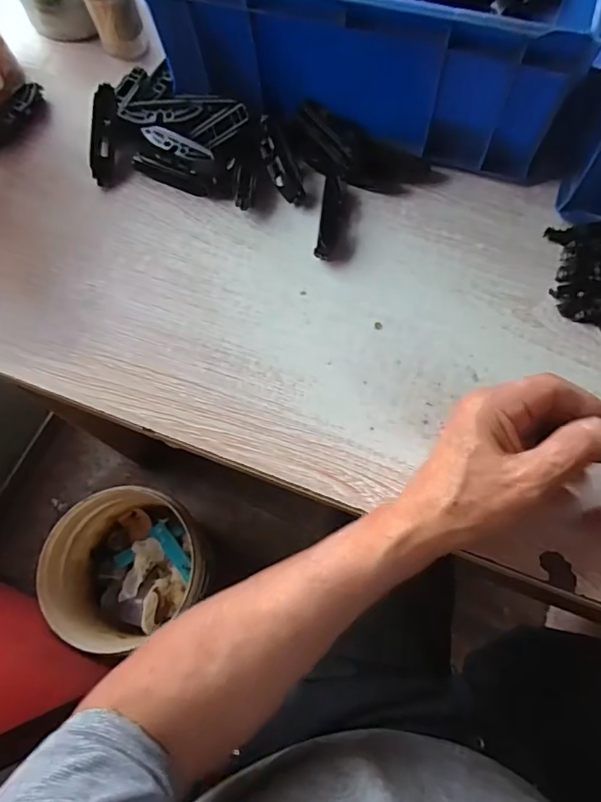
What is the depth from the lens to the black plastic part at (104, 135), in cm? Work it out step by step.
Edge pixels: (104, 82), (101, 187)
Physical size across the line of sight ~ 9.0 cm
Size in pixels = sqrt((104 - 101)**2 + (187 - 82)**2) = 105 px
Focal length ~ 510 px
Depth = focal length * physical size / size in pixels = 510 * 9.0 / 105 = 43.7 cm
